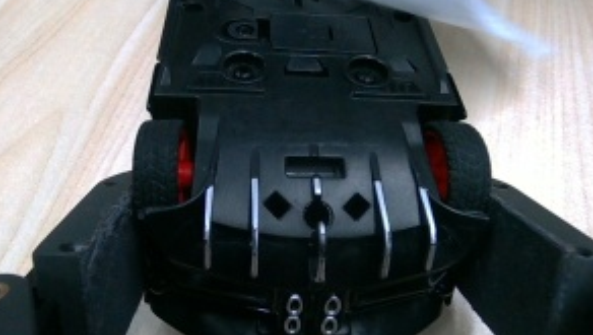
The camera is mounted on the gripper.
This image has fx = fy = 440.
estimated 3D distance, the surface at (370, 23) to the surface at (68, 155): 9.7 centimeters.
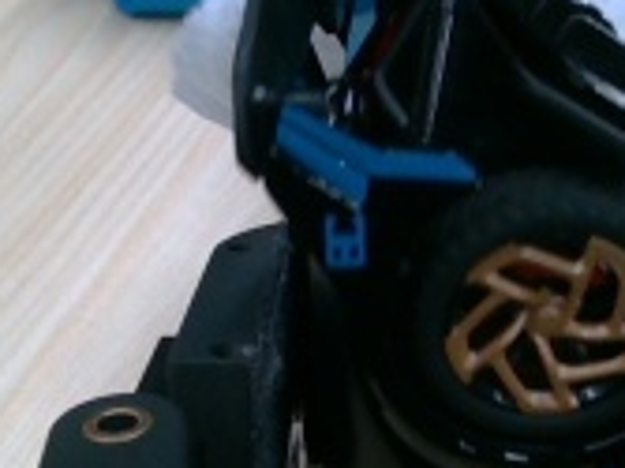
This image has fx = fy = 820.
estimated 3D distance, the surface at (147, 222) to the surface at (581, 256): 18.7 centimeters.
